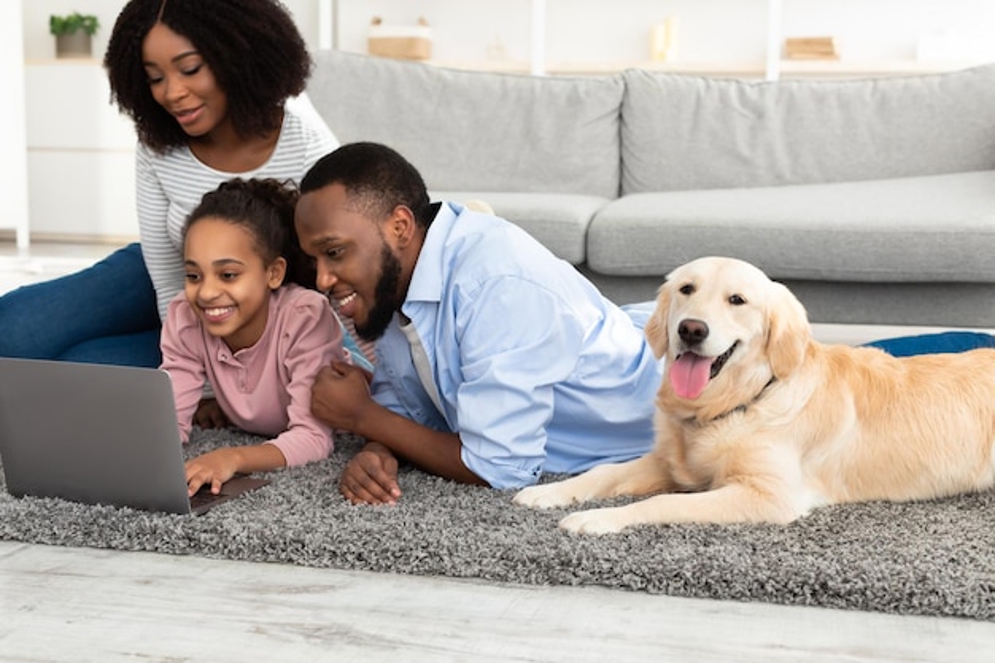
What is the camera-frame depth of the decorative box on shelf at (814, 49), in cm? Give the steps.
Edges: (783, 48), (836, 48)
Actual size across the view ≈ 28.3 cm
Size in the image = 836 - 783 = 53 px
Focal length ≈ 1190 px
Depth = focal length * actual size / size in the image = 1190 * 28.3 / 53 = 635.4 cm
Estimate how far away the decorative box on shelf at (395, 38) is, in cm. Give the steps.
Edges: (367, 38), (432, 40)
Actual size across the view ≈ 36.9 cm
Size in the image = sqrt((432 - 367)^2 + (40 - 38)^2) = 65 px
Depth = focal length * actual size / size in the image = 1190 * 36.9 / 65 = 675.6 cm
